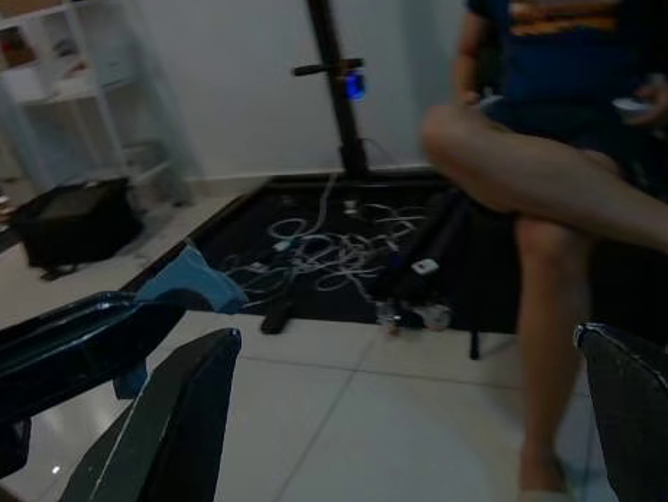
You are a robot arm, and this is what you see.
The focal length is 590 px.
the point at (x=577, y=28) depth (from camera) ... 108.1 centimeters
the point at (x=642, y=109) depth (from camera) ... 102.7 centimeters
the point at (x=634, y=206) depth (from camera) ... 81.3 centimeters
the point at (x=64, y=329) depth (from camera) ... 24.4 centimeters
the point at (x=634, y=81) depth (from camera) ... 108.5 centimeters
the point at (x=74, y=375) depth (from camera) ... 24.3 centimeters
